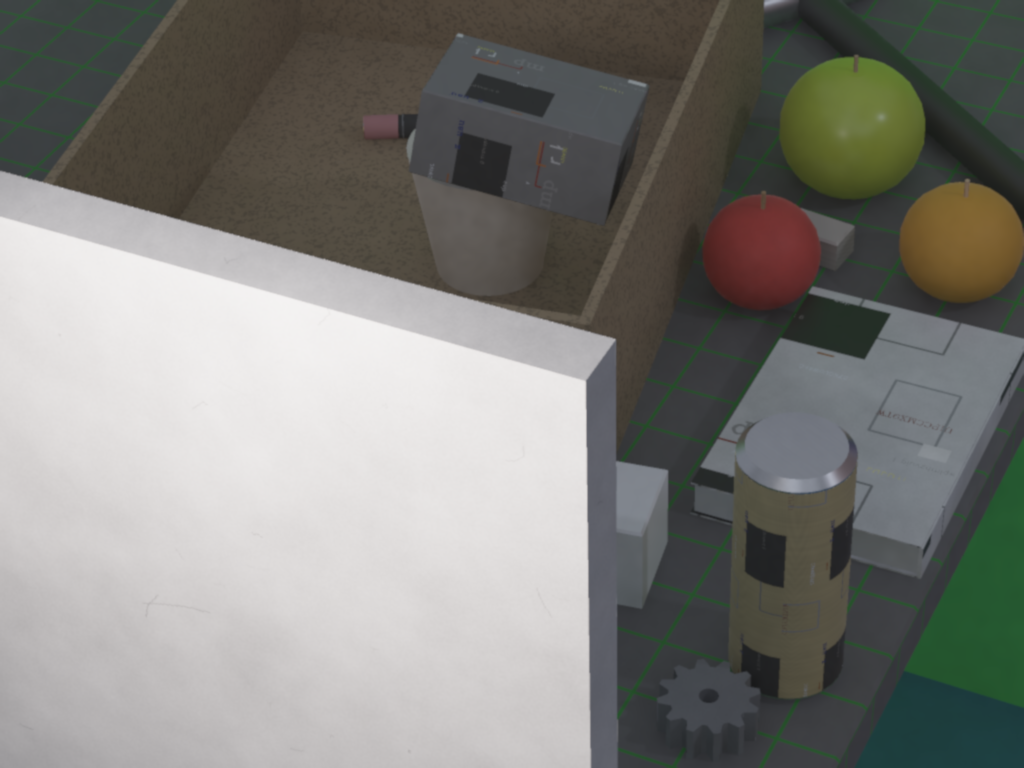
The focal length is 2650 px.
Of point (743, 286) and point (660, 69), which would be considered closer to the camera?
point (743, 286)

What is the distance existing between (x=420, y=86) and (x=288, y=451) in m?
0.86

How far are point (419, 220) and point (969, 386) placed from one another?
34.0cm

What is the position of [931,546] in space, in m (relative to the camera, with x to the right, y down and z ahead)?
(0.203, 0.079, 1.280)

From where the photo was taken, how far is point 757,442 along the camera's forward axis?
1.15 m

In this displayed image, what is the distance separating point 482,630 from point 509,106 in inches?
23.44

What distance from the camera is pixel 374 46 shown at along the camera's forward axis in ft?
5.44

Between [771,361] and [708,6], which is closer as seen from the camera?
[771,361]

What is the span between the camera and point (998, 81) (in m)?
1.61

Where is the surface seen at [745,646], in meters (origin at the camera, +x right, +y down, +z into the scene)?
(0.106, 0.119, 1.201)

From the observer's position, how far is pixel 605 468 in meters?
0.75

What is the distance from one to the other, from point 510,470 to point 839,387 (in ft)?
2.07

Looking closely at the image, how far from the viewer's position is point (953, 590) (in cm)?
214.6

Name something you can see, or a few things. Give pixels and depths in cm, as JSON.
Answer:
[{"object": "book", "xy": [893, 411], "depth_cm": 134.1}, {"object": "can", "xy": [791, 553], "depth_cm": 115.2}]

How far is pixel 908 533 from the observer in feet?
4.17

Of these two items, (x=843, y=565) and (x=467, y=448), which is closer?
(x=467, y=448)

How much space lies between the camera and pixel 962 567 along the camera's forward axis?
6.977 feet

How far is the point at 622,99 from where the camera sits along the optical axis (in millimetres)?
1375
